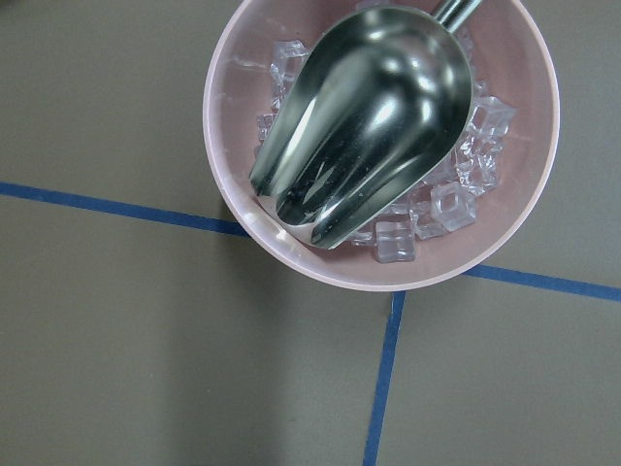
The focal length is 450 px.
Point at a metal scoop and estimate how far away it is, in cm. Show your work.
Location: (368, 116)
Edge pixels: (303, 67), (446, 155)
Span in pixels = √((446 − 303)² + (155 − 67)²) = 168 px
Real span ≈ 9.7 cm
Depth = focal length × real span / span in pixels = 450 × 9.7 / 168 = 26.0 cm
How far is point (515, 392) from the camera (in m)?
0.348
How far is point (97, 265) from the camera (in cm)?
35.5
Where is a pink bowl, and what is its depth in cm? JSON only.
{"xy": [243, 78], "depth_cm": 28.5}
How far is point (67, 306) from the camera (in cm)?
35.5
